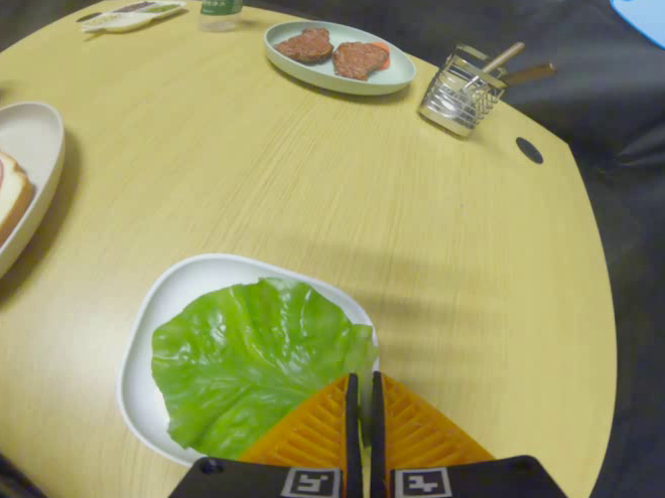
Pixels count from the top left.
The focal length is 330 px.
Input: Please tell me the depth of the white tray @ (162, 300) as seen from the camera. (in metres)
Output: 0.186 metres.
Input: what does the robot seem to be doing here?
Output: it looks like it's picking up or placing a lettuce leaf, maybe to make a sandwich.
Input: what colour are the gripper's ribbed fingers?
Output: orange with black edges
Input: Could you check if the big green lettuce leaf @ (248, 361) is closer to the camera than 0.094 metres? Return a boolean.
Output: False
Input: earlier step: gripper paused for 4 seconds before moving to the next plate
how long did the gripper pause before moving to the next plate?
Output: 4 seconds
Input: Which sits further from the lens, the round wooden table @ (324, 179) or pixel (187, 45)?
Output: Pixel (187, 45).
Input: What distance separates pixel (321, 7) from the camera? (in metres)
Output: 0.476 metres.
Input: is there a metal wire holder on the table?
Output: yes, there's a silver wire holder near the table's far edge.
